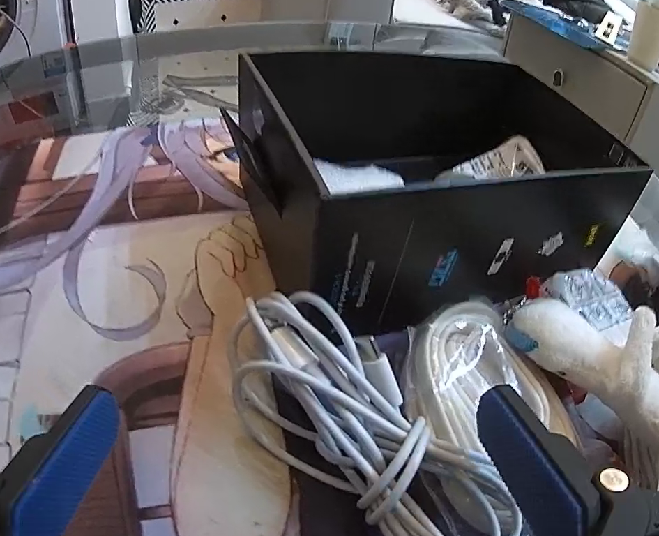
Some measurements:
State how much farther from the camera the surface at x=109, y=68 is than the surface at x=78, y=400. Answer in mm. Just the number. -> 268
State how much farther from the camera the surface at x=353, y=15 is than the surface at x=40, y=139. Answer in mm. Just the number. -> 680
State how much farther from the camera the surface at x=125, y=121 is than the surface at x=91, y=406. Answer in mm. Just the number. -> 187
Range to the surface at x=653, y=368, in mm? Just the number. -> 115
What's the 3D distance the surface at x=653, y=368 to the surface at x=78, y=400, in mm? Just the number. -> 178
